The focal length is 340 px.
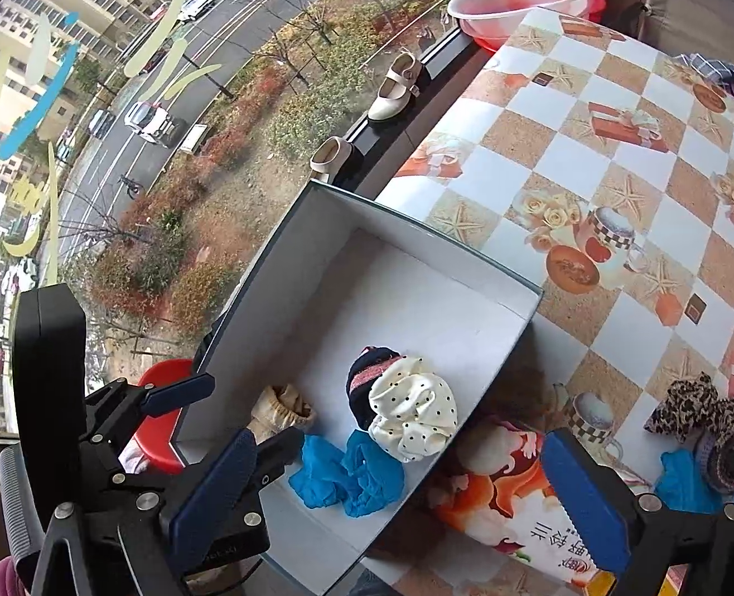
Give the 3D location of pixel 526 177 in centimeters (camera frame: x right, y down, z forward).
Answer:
(15.8, -12.6, 30.8)

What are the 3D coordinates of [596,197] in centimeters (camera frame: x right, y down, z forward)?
(22.2, -10.6, 27.4)

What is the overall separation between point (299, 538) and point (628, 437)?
31.4 cm

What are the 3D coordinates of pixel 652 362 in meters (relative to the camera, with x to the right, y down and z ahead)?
(0.249, 0.051, 0.221)

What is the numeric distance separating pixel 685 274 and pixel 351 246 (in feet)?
1.13

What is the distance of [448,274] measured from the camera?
30.9 centimetres

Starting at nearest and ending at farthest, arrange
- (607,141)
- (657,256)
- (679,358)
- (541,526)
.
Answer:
(541,526)
(679,358)
(657,256)
(607,141)

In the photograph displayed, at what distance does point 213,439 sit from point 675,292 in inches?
19.54

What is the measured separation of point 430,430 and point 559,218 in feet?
0.75

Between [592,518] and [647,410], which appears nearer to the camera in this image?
[592,518]

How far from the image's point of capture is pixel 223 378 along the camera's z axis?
0.31 m

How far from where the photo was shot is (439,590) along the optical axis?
0.24m

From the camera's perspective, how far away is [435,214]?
1.106ft

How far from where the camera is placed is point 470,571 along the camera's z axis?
235 mm

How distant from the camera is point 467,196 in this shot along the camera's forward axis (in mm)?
328

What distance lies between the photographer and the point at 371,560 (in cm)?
27.3

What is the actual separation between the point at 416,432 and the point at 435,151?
29.2cm

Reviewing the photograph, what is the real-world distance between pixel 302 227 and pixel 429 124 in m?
0.84

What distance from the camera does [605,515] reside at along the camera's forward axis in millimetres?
54

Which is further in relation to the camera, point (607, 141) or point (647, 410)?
point (607, 141)

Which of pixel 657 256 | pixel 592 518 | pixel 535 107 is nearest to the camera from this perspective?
pixel 592 518

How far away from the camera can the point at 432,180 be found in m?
0.35

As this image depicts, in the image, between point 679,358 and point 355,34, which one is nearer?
point 679,358
